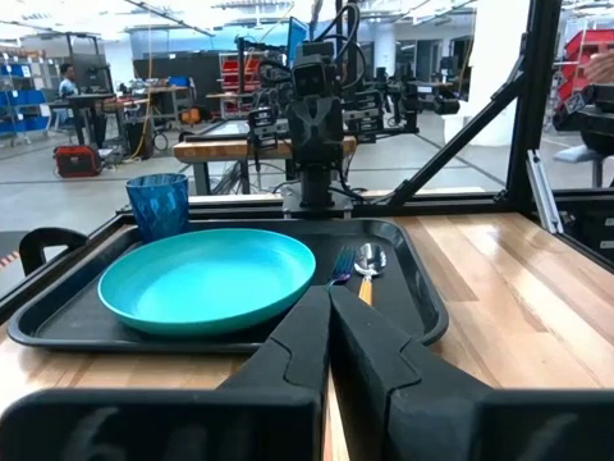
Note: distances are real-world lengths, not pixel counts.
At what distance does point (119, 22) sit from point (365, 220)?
5379 millimetres

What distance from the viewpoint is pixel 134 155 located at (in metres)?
5.37

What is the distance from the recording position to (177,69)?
16.793 feet

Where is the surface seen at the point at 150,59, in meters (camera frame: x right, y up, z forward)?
(-1.907, 2.078, 4.972)

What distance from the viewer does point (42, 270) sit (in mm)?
536

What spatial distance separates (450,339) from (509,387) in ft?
0.24

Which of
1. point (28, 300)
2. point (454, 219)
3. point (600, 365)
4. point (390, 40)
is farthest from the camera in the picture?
point (390, 40)

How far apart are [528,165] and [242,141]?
1285 millimetres

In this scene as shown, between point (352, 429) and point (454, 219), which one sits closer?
point (352, 429)

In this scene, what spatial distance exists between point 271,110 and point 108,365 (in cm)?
153.6

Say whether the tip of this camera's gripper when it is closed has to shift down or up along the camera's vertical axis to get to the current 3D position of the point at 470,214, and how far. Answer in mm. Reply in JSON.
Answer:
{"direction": "up", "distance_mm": 50}

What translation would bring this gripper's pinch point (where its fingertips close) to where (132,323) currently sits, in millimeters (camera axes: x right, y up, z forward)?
(-182, -73, 299)

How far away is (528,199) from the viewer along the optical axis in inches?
29.68

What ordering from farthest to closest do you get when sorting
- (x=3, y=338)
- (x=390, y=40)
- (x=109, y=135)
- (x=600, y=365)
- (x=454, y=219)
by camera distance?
(x=109, y=135)
(x=390, y=40)
(x=454, y=219)
(x=3, y=338)
(x=600, y=365)

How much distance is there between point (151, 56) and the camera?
16.514ft

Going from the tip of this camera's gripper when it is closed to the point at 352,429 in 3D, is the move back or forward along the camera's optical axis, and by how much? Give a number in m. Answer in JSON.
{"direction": "back", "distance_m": 0.030}

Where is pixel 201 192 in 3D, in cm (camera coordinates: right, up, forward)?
(-48.0, 17.1, 187.0)

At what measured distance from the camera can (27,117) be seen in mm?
5223

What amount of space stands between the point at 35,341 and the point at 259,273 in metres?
0.26

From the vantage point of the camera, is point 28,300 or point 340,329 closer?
point 340,329

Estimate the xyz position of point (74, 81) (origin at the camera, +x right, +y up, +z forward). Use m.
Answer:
(-2.843, 1.826, 4.959)

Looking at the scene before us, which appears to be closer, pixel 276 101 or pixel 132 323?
pixel 132 323

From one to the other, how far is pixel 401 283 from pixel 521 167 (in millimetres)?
388

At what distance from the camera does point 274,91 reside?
185.0cm

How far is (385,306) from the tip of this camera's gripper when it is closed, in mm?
377

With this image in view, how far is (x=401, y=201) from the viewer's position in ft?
2.52

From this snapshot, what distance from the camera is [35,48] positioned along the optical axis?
4.95m
